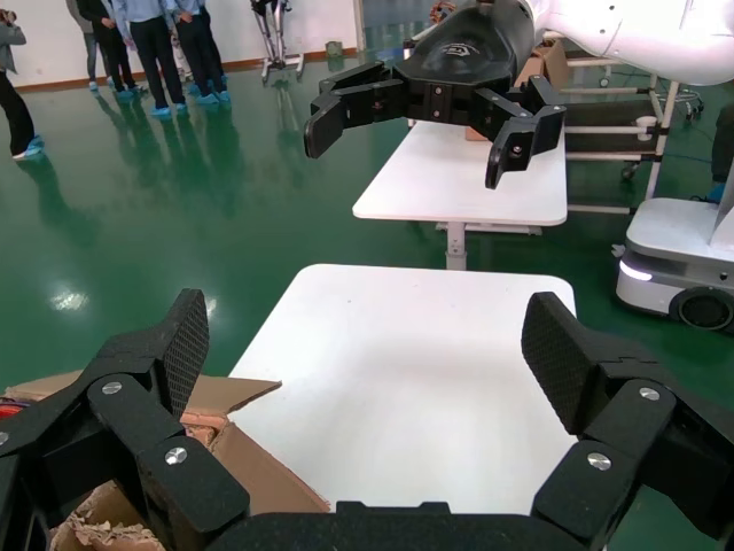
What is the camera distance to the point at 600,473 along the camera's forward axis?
0.08 metres

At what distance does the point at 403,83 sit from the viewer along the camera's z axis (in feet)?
1.03

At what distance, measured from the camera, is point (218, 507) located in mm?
75

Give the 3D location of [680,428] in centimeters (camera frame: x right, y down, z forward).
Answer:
(6.6, 3.2, 10.8)

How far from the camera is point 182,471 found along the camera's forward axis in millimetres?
81

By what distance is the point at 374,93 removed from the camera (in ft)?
1.00

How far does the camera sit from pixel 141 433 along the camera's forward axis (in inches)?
3.56

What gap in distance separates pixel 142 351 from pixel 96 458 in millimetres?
27

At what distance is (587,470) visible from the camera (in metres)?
0.08

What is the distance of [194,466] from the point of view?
0.08m

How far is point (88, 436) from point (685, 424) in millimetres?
124

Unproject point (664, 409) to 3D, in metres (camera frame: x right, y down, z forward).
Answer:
(0.059, 0.027, 0.102)

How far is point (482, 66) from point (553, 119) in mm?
68

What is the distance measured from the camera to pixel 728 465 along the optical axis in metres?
0.10

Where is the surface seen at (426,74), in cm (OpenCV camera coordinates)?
(3.6, -12.6, 31.6)
